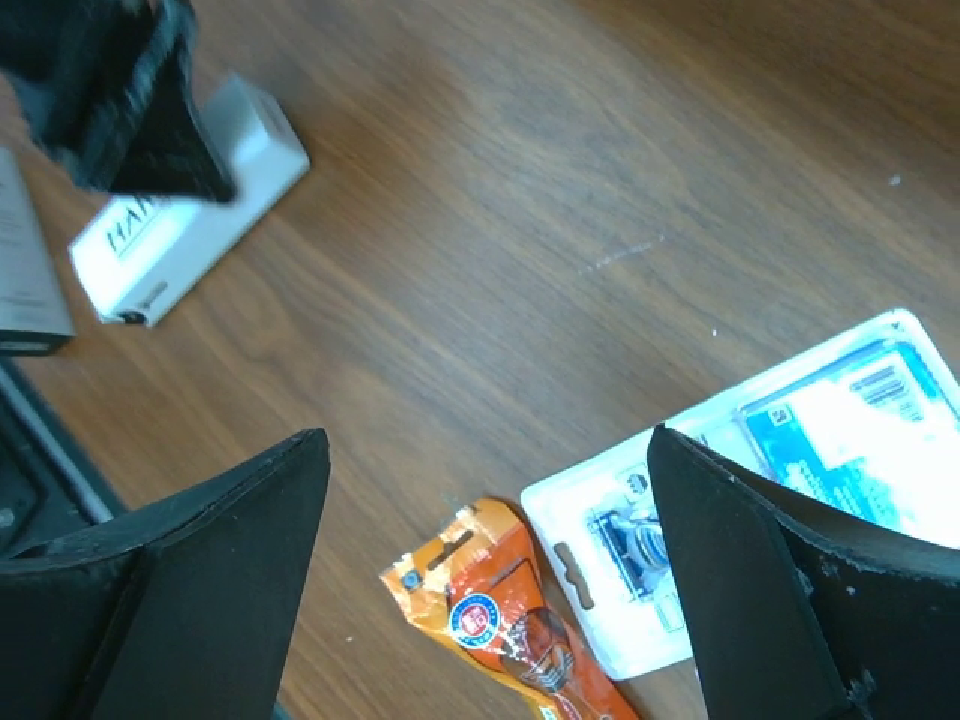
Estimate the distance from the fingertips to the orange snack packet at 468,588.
Around 16.5 centimetres, I'd say.

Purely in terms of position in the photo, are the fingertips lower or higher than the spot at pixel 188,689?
The fingertips are higher in the photo.

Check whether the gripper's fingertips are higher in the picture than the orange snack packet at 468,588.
Yes.

